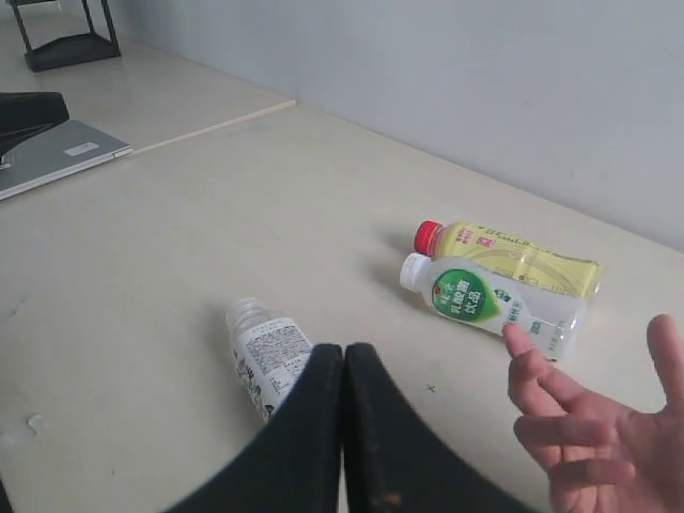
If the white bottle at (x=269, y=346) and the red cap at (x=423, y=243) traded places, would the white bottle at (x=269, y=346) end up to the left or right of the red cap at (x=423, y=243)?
right
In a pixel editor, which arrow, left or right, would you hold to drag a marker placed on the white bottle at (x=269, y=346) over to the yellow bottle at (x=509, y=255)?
right
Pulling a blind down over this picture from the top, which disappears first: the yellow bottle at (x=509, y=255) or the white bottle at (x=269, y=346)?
the yellow bottle
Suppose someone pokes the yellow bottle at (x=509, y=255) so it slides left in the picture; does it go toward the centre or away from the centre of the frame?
toward the centre
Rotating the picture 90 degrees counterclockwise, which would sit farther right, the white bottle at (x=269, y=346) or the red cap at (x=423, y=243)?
the white bottle
